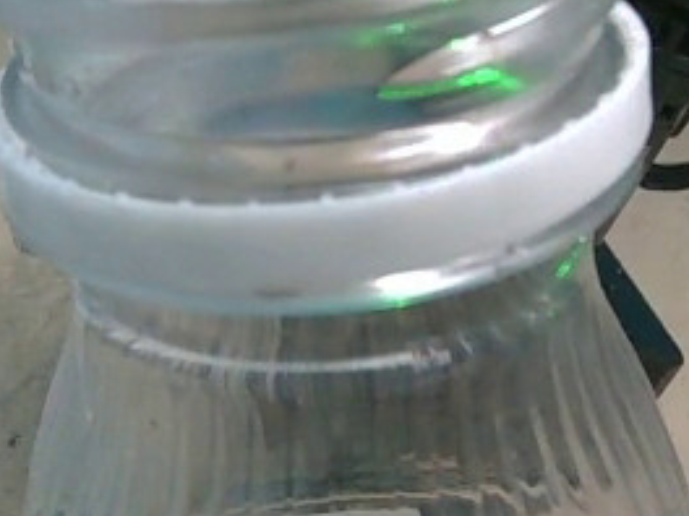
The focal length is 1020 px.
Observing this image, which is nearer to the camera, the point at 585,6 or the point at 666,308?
the point at 585,6

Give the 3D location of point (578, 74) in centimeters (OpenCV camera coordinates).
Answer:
(1.4, -1.1, 6.0)

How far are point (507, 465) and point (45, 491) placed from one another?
0.034 metres

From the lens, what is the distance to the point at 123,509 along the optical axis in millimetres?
69

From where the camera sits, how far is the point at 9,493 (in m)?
0.297

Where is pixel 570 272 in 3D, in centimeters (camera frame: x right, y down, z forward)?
(1.5, 0.1, 6.8)

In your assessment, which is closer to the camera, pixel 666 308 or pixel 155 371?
pixel 155 371

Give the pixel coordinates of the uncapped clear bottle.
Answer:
(345, 373)

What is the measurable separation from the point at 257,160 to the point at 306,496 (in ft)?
0.074

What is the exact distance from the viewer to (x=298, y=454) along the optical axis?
6.5 centimetres

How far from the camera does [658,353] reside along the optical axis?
20.1cm

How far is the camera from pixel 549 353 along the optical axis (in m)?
0.068

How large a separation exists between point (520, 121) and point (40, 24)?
0.090 ft

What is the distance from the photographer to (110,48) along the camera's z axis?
56 mm

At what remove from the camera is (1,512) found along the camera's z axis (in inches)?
11.46

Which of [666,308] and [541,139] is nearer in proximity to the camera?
[541,139]

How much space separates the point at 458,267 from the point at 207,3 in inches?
0.81

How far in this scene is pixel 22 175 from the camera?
63 mm
